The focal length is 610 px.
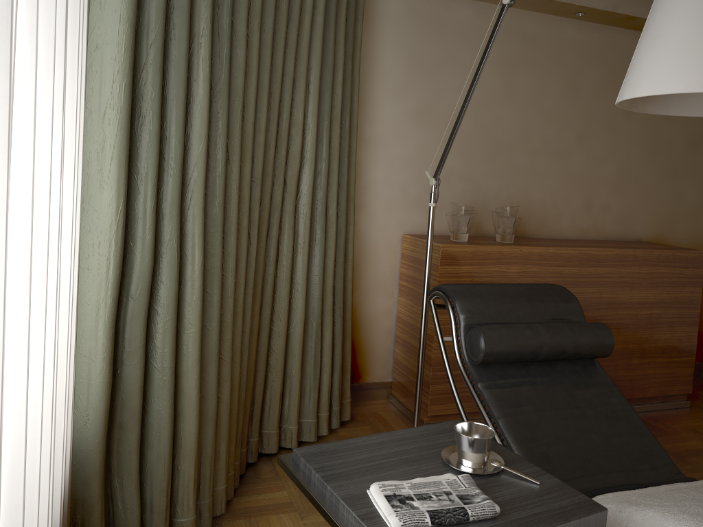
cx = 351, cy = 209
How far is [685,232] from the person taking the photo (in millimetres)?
3912

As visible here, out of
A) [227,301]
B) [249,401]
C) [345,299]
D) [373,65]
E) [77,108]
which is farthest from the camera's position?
[373,65]

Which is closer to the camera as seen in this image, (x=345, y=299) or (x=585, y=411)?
(x=585, y=411)

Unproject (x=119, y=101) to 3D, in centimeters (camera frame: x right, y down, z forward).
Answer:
(-58, -27, 152)

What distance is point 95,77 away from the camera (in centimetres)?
152

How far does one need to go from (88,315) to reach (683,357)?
3171 millimetres

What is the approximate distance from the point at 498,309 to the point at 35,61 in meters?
1.85

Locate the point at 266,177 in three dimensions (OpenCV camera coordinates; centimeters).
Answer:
(-32, -12, 225)

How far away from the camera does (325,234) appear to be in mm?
2677

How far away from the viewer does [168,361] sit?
5.71ft

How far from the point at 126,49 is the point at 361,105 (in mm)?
1682

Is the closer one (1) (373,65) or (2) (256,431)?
(2) (256,431)

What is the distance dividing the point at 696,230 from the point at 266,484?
3.18 m

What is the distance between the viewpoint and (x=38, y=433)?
0.84 m

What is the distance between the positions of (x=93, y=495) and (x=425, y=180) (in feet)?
7.11

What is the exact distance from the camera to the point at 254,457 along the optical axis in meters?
2.42

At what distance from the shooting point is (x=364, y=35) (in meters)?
3.06

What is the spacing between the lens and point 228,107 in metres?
1.90

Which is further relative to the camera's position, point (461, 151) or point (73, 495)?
point (461, 151)

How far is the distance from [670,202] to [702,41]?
9.44 ft

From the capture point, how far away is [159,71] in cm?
162

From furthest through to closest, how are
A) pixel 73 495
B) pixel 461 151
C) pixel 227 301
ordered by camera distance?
pixel 461 151 → pixel 227 301 → pixel 73 495

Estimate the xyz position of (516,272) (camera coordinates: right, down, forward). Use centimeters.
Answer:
(80, 31, 295)
